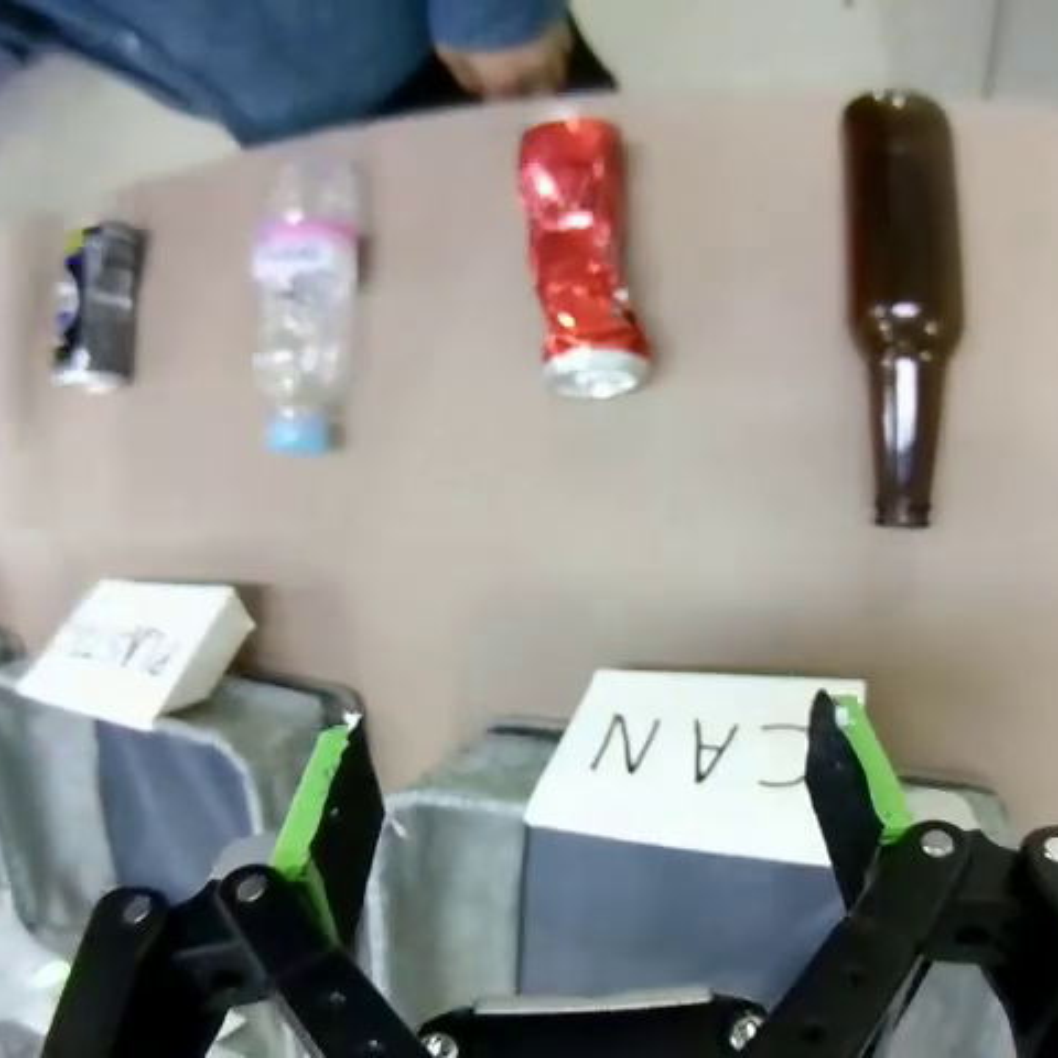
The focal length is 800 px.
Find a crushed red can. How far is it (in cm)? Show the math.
Pixel: (569, 159)
Edge pixels: (532, 265), (622, 253)
Span in the image = √((622 - 532)² + (265 - 253)²) = 91 px
Physical span ≈ 4.2 cm
Distance = focal length · physical span / span in the image = 800 · 4.2 / 91 = 36.9 cm
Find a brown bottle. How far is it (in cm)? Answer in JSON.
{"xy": [898, 144], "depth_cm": 29.6}
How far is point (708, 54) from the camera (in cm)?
128.0
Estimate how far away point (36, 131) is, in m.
1.890
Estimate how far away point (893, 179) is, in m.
0.299
